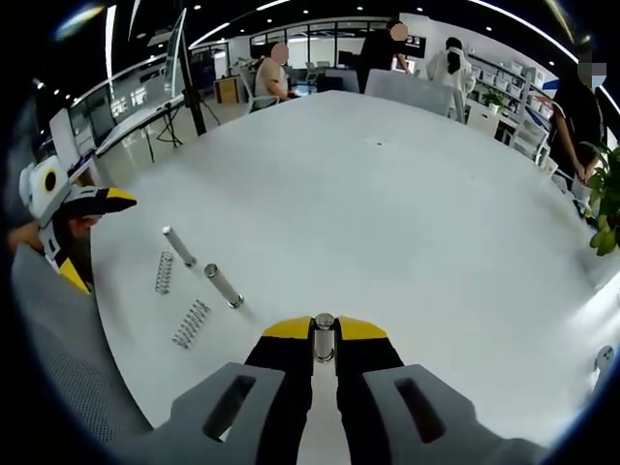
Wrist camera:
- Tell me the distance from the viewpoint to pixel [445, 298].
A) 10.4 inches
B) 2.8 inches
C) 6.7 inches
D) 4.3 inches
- C
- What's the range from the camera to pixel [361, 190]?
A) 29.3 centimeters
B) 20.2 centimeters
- A
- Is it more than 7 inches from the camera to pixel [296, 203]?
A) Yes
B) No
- A
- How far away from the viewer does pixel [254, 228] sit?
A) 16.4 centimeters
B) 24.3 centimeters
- B
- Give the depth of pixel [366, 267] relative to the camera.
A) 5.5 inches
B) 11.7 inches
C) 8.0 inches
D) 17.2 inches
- C
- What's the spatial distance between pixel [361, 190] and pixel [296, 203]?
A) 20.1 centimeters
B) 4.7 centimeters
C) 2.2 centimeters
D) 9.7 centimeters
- D
